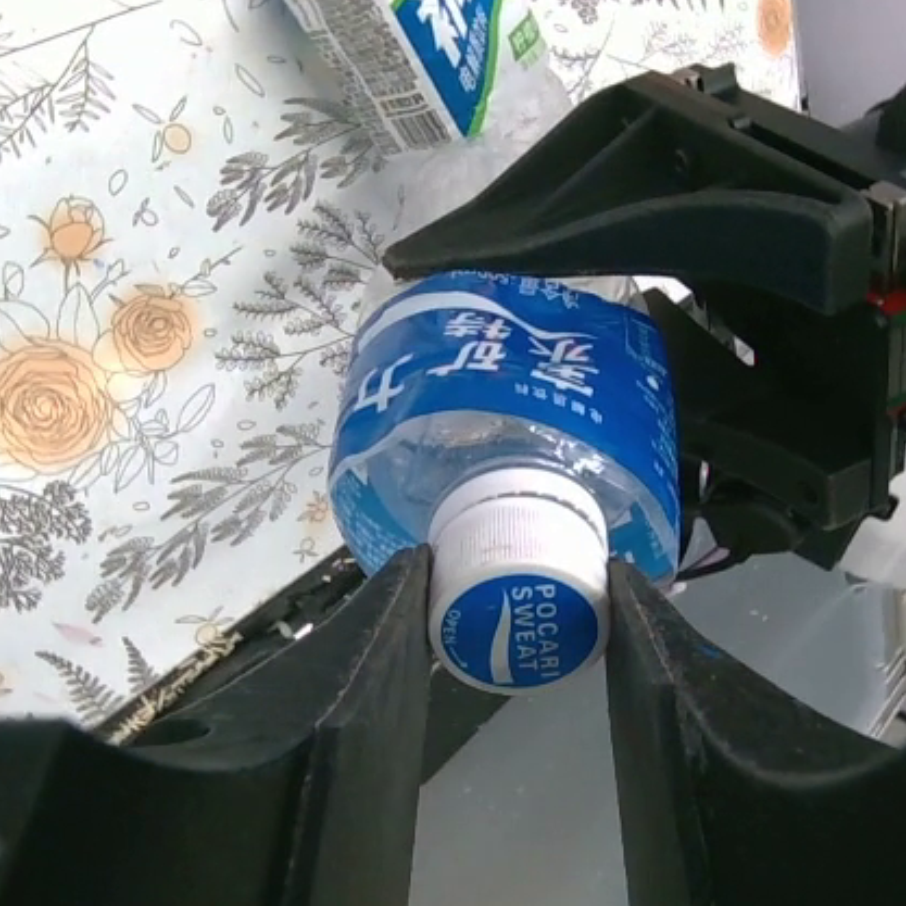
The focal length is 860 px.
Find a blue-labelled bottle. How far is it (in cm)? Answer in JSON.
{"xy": [509, 411], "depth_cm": 16.3}
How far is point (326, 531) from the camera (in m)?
0.355
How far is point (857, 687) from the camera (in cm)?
83.1
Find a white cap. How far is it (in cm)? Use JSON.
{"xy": [518, 537], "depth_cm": 13.4}
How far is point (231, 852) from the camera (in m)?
0.052
